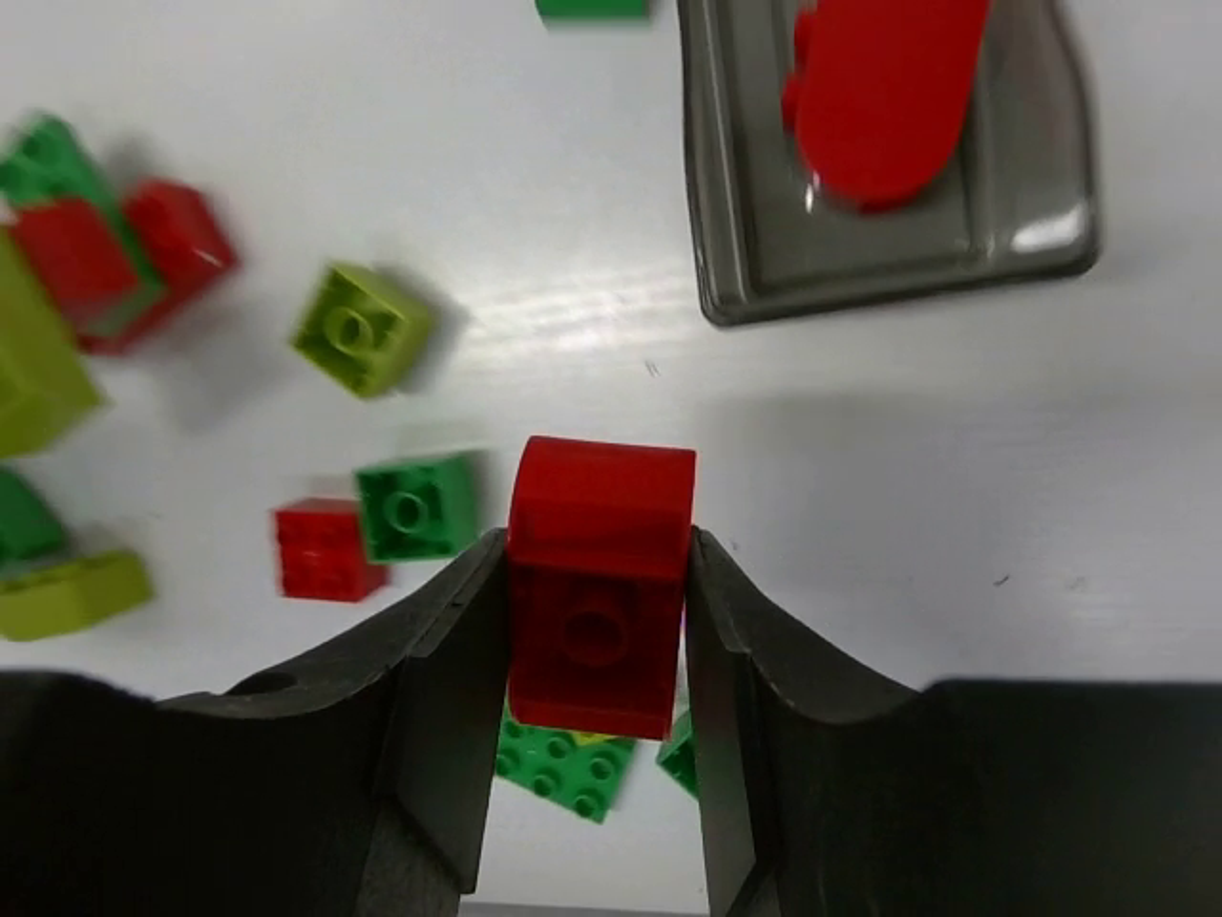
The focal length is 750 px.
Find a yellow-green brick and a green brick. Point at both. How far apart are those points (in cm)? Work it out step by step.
Yellow-green brick: pixel (69, 597), depth ≈ 26.4 cm
Green brick: pixel (363, 333), depth ≈ 23.5 cm
Offset in the image plane ≈ 14.6 cm
Depth offset = 26.4 - 23.5 = 2.9 cm
Total distance = √(offset in the image plane² + depth offset²) = √(14.6² + 2.9²) = 14.9 cm
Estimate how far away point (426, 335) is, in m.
0.249
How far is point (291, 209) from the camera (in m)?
0.253
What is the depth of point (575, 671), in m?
0.137
